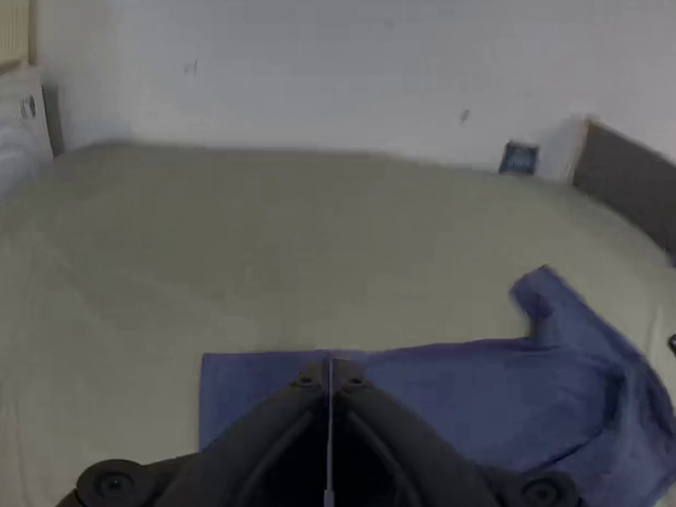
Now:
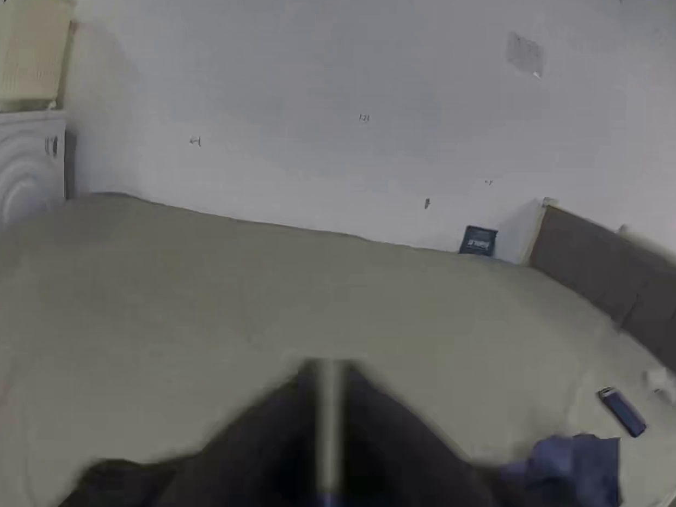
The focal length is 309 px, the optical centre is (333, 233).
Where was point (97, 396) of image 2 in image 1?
[106, 428]
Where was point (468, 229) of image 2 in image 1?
[508, 148]
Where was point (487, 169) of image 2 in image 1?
[526, 80]
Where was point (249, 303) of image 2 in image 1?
[284, 254]
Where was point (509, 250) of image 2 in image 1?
[551, 169]
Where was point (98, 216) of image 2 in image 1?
[88, 173]
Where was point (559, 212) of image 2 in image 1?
[602, 132]
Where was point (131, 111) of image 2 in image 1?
[112, 49]
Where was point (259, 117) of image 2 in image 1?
[263, 30]
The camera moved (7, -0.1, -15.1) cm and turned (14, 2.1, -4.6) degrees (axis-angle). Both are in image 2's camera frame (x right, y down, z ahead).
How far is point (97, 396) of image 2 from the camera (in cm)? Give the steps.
In image 1: (106, 428)
Lens distortion: too large to triangulate
Estimated depth ~ 30.5 cm
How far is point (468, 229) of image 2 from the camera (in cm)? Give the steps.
In image 1: (508, 148)
Lens distortion: too large to triangulate
Estimated depth ~ 133.3 cm
